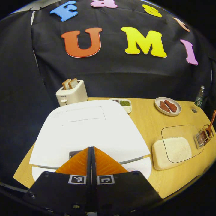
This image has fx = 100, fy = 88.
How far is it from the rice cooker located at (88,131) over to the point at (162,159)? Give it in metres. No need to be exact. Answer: 0.28 metres
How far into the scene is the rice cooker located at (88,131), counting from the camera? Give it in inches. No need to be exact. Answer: 8 inches
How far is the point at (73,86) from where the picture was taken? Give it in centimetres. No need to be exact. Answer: 50 centimetres
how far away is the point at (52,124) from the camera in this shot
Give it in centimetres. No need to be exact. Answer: 21 centimetres
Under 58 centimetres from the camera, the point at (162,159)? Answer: Yes
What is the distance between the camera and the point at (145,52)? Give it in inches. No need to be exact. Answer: 22 inches
